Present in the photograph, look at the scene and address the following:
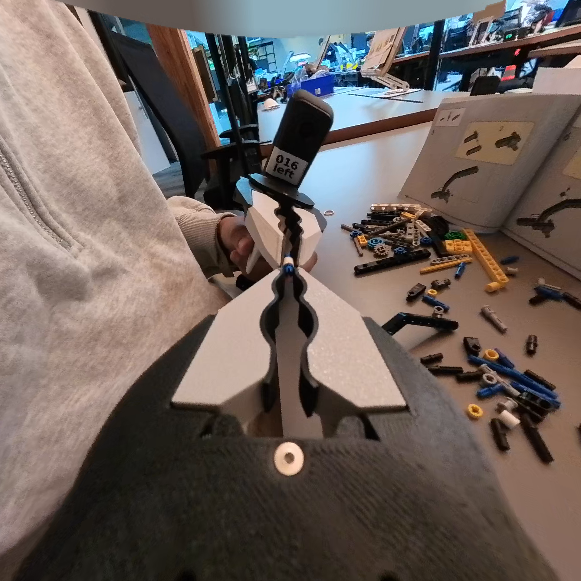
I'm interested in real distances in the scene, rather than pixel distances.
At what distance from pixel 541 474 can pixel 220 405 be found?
0.18m

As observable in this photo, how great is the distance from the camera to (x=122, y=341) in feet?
0.59

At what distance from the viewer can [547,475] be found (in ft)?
0.43

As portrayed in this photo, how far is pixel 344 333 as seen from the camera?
0.09 meters

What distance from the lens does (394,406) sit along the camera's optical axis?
0.210ft

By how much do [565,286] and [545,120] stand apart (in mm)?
153

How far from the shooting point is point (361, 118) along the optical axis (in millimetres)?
841

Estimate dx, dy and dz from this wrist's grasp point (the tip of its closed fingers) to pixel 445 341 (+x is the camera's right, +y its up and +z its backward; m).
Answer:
(0.126, -0.056, -0.046)

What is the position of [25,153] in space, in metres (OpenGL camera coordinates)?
(-0.164, 0.085, -0.151)

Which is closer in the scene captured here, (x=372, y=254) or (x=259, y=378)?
(x=259, y=378)

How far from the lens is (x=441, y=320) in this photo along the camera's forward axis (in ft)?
0.64

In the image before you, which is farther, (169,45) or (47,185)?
(169,45)

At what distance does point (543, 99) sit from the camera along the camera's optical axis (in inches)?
8.70

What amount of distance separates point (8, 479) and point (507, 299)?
0.35 m

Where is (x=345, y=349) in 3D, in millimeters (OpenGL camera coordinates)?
(18, -19, -80)

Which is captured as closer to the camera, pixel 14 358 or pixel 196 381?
pixel 196 381

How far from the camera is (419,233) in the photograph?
1.031 ft

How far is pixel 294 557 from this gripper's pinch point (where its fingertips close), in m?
0.13

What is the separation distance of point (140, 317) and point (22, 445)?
0.10 metres

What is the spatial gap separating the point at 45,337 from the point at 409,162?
62.4 centimetres

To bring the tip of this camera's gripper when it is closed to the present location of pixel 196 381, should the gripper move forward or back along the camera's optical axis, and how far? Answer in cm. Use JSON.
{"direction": "back", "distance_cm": 8.3}

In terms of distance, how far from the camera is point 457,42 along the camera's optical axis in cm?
291.7

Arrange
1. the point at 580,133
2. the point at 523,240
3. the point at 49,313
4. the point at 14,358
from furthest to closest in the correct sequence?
1. the point at 523,240
2. the point at 580,133
3. the point at 49,313
4. the point at 14,358

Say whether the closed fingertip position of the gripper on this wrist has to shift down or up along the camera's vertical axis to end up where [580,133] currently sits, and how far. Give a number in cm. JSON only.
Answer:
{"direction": "up", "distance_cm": 12.5}

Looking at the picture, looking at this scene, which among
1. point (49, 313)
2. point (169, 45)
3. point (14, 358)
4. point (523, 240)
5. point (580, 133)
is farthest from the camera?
point (169, 45)

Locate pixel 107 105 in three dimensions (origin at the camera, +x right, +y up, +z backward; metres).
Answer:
(-0.156, 0.158, -0.208)

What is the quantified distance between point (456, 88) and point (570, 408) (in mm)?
4456
